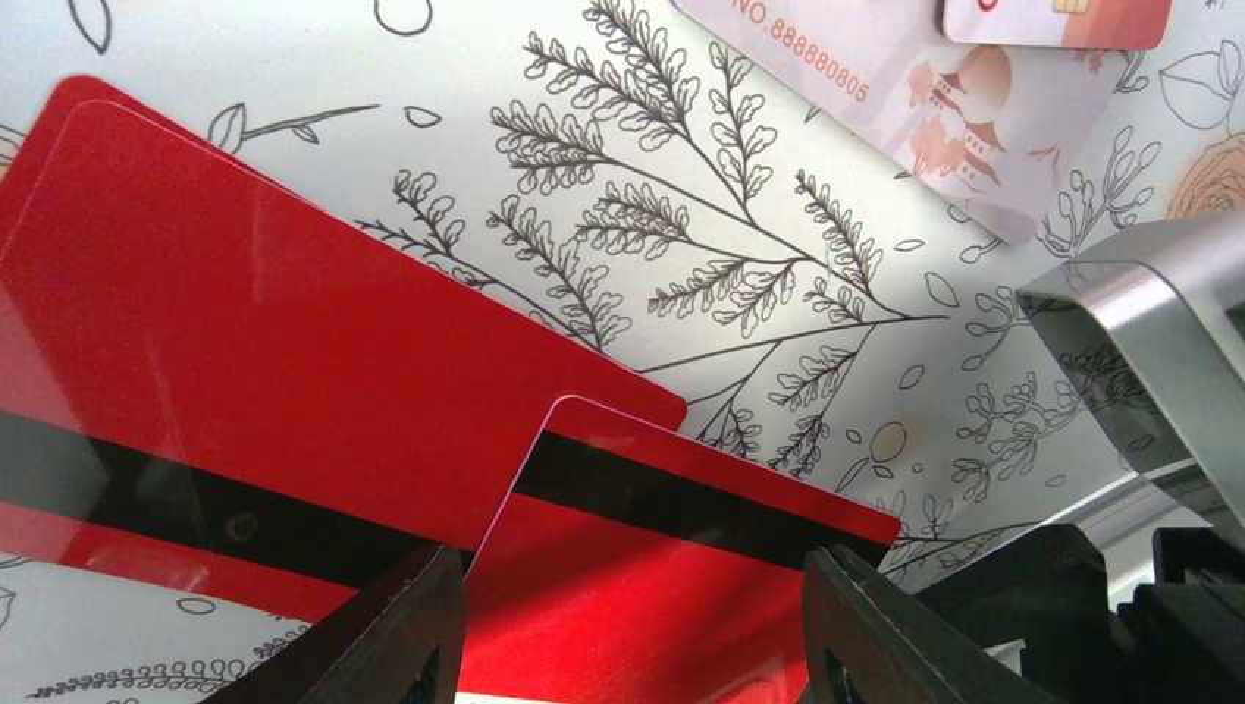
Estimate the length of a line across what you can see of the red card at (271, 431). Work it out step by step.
Real span ≈ 4.7 cm
Endpoints: (209, 548), (374, 241)
Apparent span = sqrt((374 - 209)^2 + (548 - 241)^2) = 349 px
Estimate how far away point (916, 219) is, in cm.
11.2
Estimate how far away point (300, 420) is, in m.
0.083
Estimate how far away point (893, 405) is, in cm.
12.3
